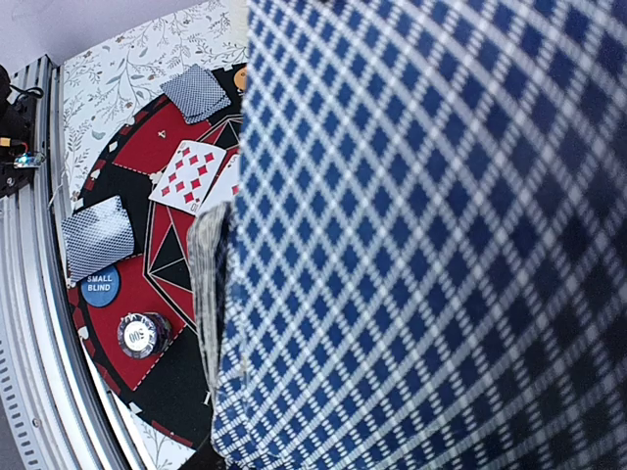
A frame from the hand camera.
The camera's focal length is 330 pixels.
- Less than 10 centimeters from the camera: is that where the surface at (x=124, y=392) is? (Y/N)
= N
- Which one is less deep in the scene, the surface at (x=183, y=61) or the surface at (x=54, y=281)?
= surface at (x=54, y=281)
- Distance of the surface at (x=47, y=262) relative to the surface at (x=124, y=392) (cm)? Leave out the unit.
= 17.8
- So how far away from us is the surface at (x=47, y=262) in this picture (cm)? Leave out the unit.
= 30.0
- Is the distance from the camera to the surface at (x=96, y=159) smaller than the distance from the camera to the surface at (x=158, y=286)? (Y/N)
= N
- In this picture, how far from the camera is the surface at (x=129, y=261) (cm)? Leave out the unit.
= 30.7
